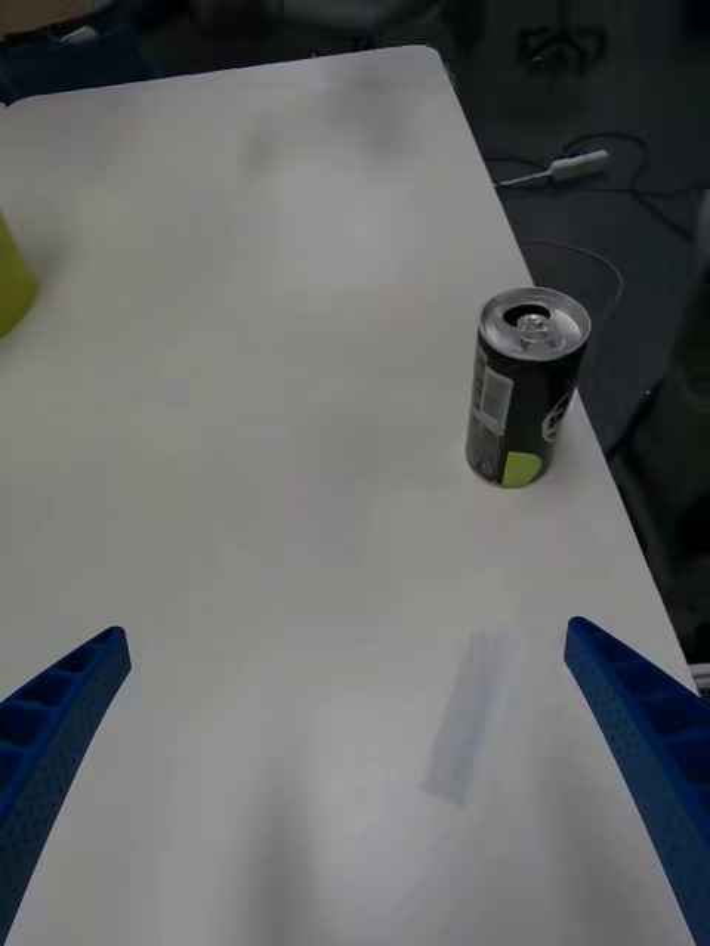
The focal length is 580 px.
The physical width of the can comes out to 5.0 cm.
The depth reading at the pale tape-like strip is 27.4 cm.
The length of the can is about 11.2 cm.
